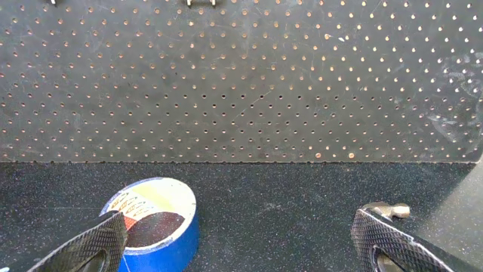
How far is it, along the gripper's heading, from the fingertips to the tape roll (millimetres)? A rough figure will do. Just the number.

130

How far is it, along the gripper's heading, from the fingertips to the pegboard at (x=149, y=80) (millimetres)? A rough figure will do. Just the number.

242

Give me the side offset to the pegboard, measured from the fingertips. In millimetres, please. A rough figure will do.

left: 122

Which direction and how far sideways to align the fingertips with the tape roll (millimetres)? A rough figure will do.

left: 96

